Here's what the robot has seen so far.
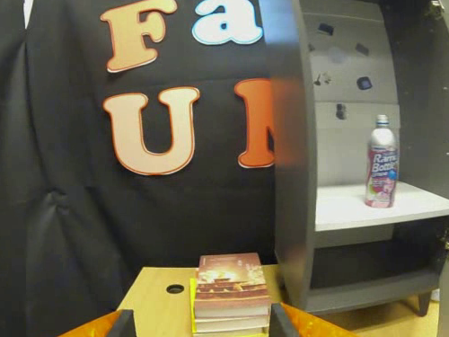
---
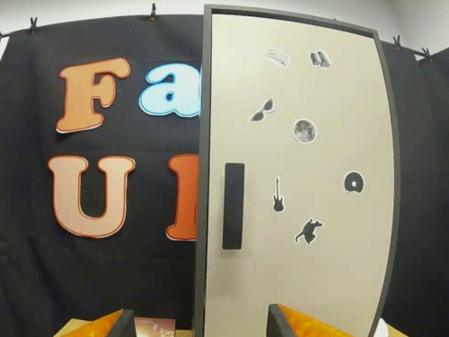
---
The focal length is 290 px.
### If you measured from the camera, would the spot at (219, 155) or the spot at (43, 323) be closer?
spot at (219, 155)

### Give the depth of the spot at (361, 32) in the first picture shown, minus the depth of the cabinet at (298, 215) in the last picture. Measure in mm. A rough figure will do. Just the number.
222

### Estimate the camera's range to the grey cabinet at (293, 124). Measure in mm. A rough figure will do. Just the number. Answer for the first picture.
518

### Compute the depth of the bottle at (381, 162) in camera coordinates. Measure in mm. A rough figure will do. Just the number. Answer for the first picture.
484

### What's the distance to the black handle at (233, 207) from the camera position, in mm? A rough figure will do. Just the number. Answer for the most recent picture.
407

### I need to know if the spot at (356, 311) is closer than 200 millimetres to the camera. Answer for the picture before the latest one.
No.

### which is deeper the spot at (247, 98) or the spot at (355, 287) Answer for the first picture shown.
spot at (247, 98)

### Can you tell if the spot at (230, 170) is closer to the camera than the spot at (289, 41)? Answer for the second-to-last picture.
No.

